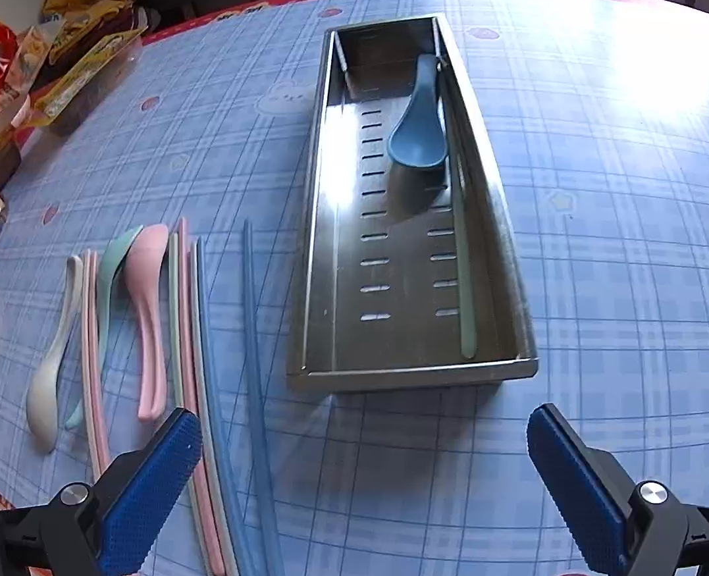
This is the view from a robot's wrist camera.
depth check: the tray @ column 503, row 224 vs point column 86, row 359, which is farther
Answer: point column 86, row 359
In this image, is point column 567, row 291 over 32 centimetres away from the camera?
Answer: no
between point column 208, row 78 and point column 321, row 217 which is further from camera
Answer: point column 208, row 78
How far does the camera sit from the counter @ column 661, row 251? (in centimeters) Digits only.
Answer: 18.5
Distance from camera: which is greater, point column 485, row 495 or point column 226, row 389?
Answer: point column 226, row 389
